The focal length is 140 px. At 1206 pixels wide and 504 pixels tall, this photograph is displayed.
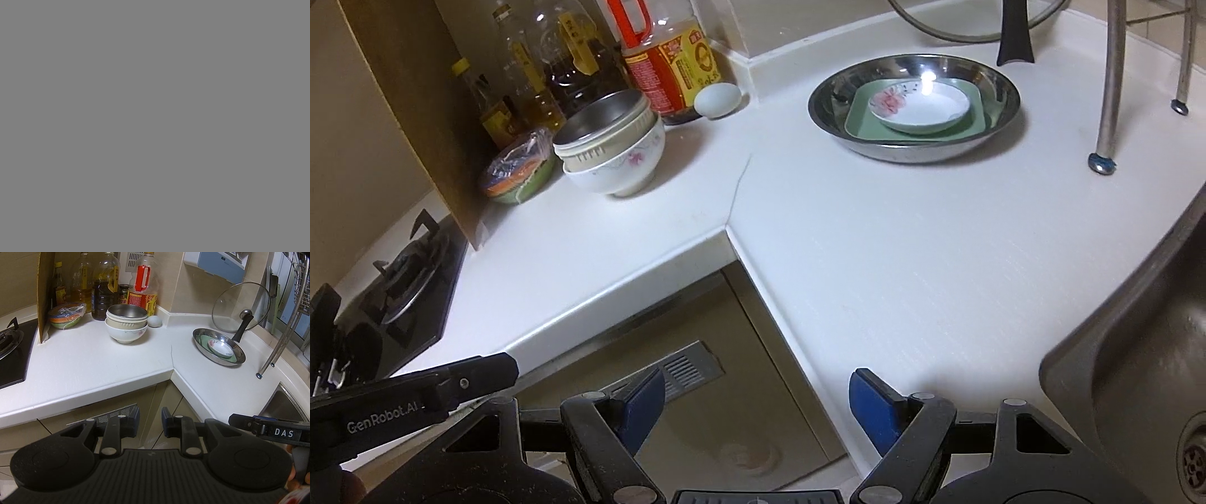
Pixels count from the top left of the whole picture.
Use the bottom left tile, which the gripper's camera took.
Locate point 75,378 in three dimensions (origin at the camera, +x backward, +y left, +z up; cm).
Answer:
(-29.2, 16.8, -1.0)

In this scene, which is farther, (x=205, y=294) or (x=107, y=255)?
(x=205, y=294)

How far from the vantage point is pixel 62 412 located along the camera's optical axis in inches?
10.54

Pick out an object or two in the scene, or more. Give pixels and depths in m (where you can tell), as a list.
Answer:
- egg (154, 321): 0.499 m
- gas stove (8, 339)
- small white flowered dish (220, 347)
- glass lid (241, 306)
- white counter (97, 360): 0.344 m
- cardboard sheet (43, 296): 0.322 m

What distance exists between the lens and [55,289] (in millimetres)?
402

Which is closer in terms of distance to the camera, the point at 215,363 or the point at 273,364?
the point at 215,363

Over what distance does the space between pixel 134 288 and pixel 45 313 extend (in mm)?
335

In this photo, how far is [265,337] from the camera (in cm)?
56.8

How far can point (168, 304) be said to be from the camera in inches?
19.79

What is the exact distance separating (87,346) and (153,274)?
32.8 centimetres

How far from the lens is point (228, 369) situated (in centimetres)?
41.8

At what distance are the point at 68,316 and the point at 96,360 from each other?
207mm

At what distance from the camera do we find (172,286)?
453 mm

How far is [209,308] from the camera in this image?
0.589m

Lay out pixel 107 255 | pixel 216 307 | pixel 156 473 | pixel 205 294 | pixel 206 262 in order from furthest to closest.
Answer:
pixel 216 307, pixel 205 294, pixel 107 255, pixel 206 262, pixel 156 473

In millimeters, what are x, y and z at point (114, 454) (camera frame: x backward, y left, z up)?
(-58, 17, -37)

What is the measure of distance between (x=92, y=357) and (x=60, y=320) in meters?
0.199

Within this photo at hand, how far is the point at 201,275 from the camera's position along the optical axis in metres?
0.439
